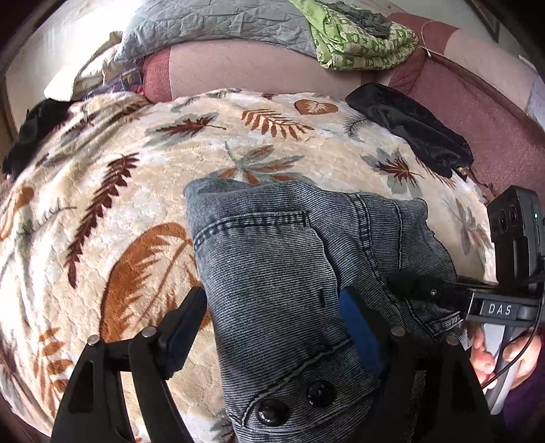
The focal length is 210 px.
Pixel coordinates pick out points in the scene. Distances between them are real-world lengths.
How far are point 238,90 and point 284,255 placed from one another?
21.76 inches

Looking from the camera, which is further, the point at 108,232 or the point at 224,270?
the point at 108,232

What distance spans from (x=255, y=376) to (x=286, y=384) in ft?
0.05

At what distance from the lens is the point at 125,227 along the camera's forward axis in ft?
0.61

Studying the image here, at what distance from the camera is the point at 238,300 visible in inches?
3.93

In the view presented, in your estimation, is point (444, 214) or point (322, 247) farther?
point (444, 214)

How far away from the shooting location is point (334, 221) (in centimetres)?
13.5

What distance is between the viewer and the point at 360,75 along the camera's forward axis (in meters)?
0.53

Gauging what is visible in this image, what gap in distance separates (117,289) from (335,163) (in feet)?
1.05

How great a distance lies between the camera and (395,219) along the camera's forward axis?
0.481 ft

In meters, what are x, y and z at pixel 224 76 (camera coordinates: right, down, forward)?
(-0.133, -0.451, 0.460)

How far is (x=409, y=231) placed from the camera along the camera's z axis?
0.15 metres

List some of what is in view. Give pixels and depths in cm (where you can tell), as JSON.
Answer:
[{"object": "cream leaf-print blanket", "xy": [103, 191], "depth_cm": 21.3}, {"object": "green patterned cloth", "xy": [364, 40]}, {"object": "black garment", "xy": [408, 126], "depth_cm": 38.9}, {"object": "grey quilt", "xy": [212, 24]}]

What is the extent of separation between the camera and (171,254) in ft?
0.57

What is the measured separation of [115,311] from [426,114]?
31.36 inches

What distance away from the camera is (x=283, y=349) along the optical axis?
8.7 cm

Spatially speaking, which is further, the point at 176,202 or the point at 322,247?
the point at 176,202

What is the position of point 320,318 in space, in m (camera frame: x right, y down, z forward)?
(0.025, 0.043, 0.100)
